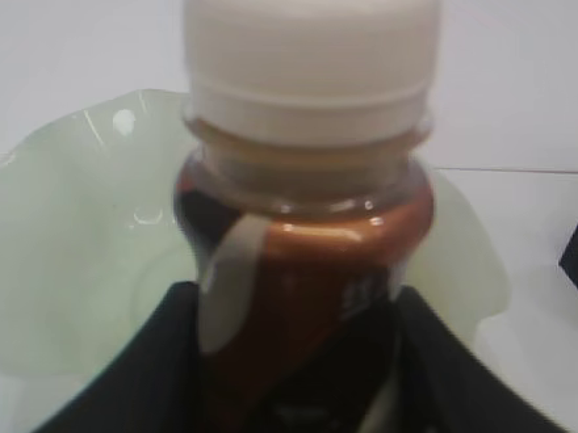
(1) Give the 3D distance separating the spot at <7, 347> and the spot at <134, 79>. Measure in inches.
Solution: 11 inches
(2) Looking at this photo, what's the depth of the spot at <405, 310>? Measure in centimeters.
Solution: 11 centimeters
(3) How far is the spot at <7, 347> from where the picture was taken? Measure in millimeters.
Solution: 214 millimeters
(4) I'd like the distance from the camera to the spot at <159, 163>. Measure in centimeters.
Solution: 33 centimeters
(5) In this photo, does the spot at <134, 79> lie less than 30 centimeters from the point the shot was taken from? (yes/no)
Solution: No
